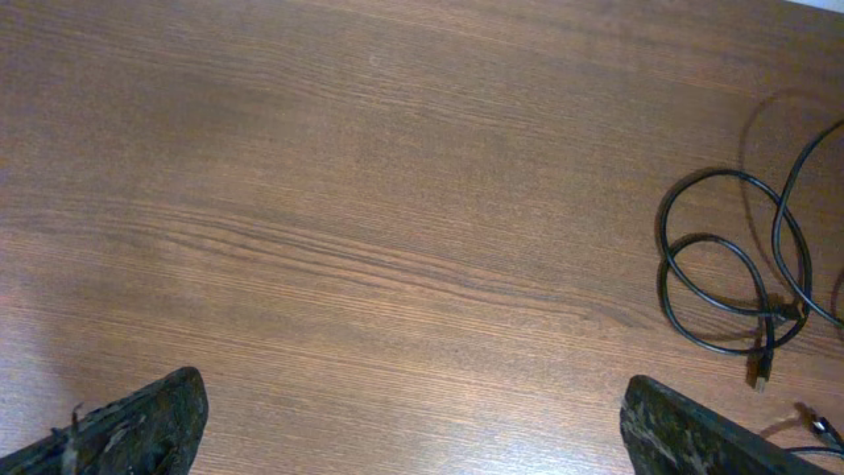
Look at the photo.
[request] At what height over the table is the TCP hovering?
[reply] 27.8cm
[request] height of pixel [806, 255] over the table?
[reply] 0.0cm
